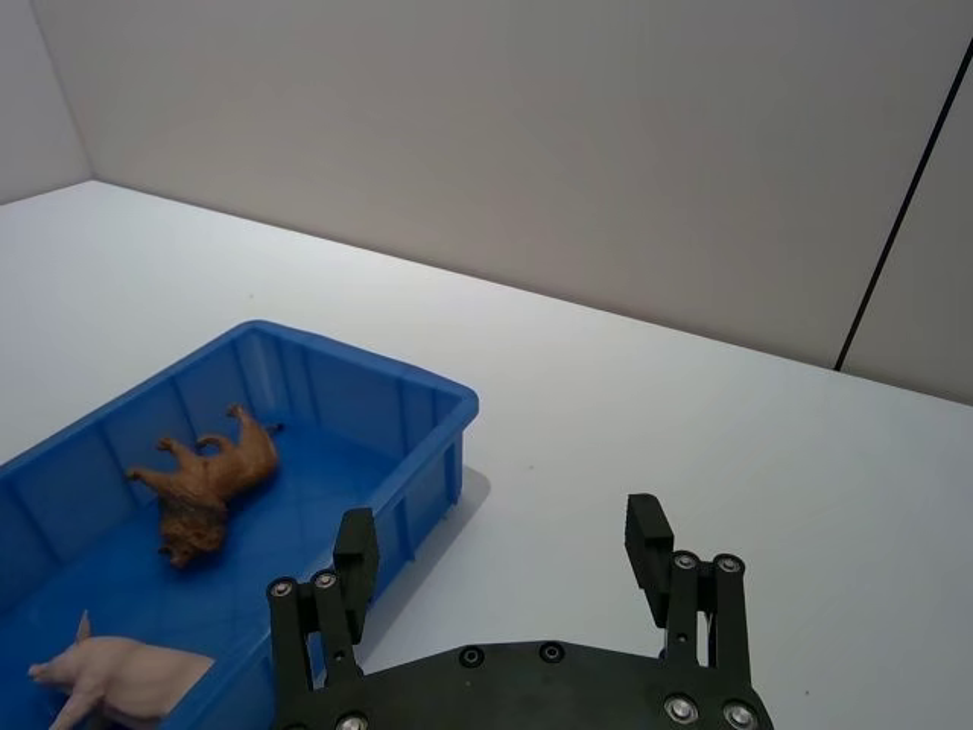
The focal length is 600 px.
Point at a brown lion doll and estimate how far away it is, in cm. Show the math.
Pixel: (204, 481)
Edges: (160, 509), (277, 455)
Size in the image = sqrt((277 - 160)^2 + (509 - 455)^2) = 129 px
Physical size: about 6.9 cm
Distance from the camera = focal length * physical size / size in the image = 600 * 6.9 / 129 = 32.1 cm
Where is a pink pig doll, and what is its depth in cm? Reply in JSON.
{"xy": [116, 671], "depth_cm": 23.9}
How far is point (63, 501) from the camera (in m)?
0.307
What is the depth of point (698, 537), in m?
0.341
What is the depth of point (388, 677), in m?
0.109
